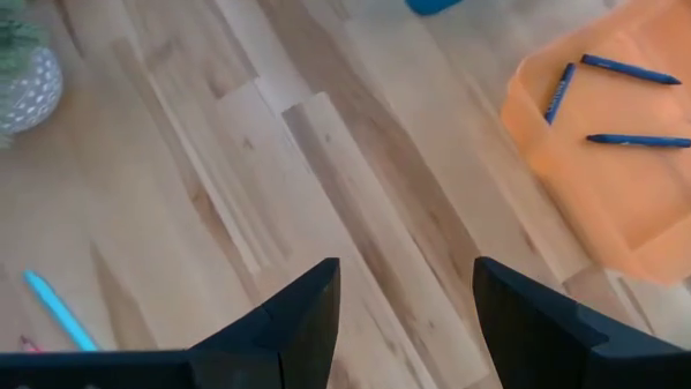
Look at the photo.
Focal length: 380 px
the light blue pencil located at (42, 289) side relative to gripper (left/right)	Left.
Up or down in image to aim the gripper at the light blue pencil located at (42, 289)	Down.
the light blue pencil located at (42, 289) ahead of fingertips along the approach axis	6.7 inches.
